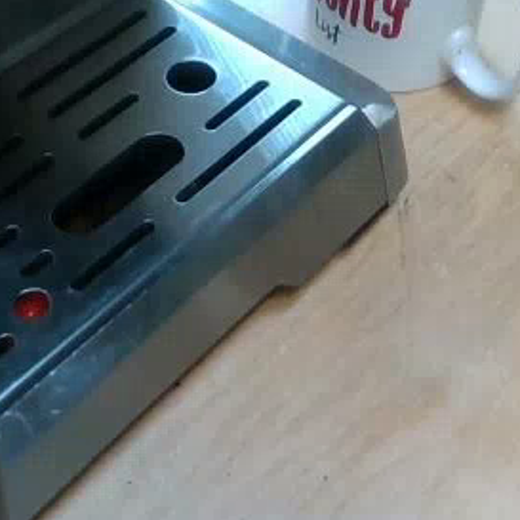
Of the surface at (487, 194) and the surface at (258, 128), the surface at (258, 128) is higher.
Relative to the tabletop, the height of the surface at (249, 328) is 0 mm.
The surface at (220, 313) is 32 mm above the tabletop.
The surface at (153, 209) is 56 mm above the tabletop.
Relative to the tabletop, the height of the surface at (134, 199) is 51 mm.
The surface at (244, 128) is 57 mm above the tabletop.
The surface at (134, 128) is 57 mm above the tabletop.
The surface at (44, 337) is 56 mm above the tabletop.
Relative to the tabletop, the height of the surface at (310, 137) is 57 mm.
